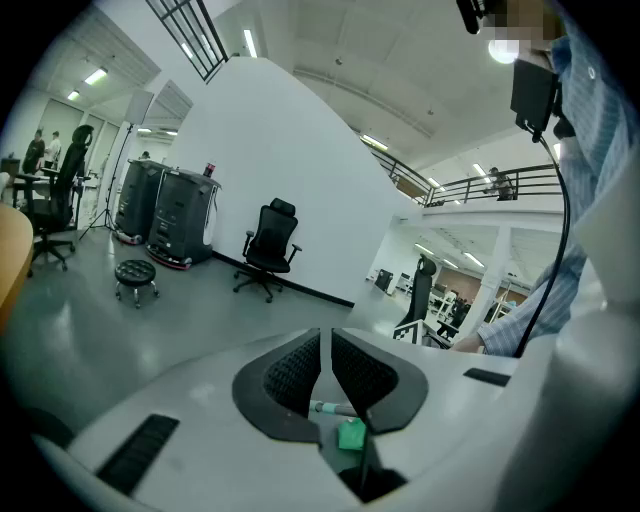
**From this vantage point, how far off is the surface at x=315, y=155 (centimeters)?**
~193.8cm

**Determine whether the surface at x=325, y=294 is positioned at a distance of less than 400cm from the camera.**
Yep

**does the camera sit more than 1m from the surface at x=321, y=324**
Yep

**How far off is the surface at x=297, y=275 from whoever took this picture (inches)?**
~88.0in

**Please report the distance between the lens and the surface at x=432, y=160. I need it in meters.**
~4.330m

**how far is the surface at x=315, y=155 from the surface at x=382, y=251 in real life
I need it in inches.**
~169.2in

